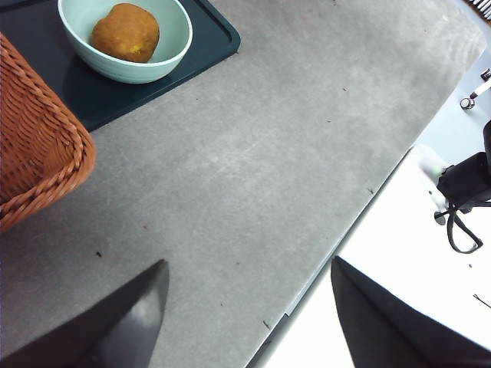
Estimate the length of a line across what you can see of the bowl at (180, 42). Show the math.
Real span ~ 10.8 cm
Edges: (70, 42), (191, 42)
Span in the image = 191 - 70 = 121 px
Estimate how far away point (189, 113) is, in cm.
38.4
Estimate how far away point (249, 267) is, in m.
0.335
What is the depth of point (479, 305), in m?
0.422
